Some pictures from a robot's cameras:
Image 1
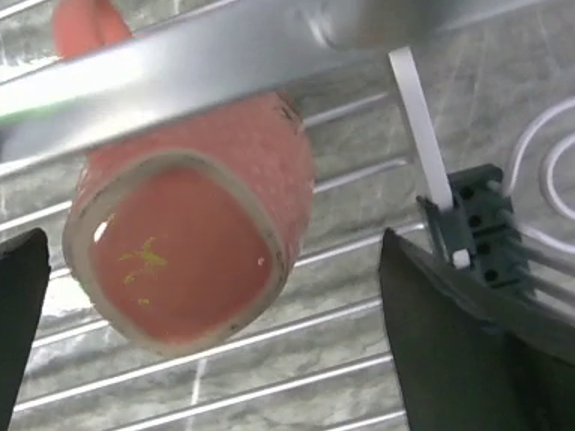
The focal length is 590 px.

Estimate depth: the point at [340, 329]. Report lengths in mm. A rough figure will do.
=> 274 millimetres
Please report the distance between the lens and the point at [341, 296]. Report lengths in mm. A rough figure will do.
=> 269 millimetres
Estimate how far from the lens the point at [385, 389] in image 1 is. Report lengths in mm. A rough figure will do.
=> 284 millimetres
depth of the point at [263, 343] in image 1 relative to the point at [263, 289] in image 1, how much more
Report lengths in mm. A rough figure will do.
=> 150 millimetres
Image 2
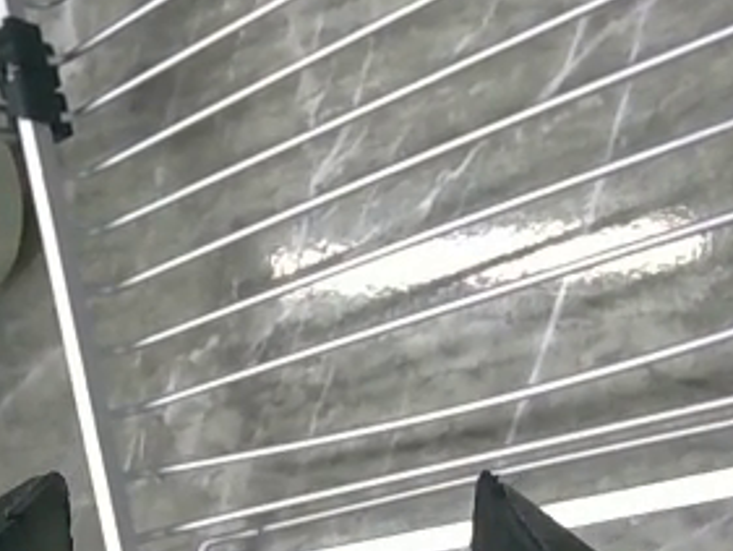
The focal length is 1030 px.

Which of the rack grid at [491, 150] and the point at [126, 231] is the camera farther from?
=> the point at [126, 231]
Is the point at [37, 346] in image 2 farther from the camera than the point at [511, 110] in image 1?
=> yep
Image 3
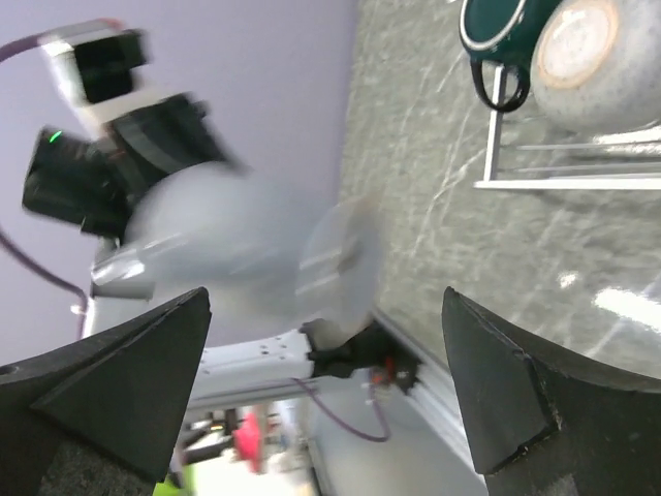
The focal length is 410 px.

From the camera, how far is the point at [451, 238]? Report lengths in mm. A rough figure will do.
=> 546 millimetres
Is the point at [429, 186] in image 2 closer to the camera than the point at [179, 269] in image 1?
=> nope
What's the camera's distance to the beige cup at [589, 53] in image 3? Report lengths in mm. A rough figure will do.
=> 234 millimetres
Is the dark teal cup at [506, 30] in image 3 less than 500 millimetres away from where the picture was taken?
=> yep
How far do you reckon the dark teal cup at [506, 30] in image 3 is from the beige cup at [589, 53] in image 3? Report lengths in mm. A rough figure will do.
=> 76 millimetres
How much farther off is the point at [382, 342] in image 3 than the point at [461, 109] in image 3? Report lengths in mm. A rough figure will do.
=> 150 millimetres
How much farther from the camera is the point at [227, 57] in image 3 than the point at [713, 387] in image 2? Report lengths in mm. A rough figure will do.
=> 436 millimetres
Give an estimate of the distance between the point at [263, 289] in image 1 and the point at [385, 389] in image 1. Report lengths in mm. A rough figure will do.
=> 179 millimetres
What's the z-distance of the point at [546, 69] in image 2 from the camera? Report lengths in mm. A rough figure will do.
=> 353 millimetres
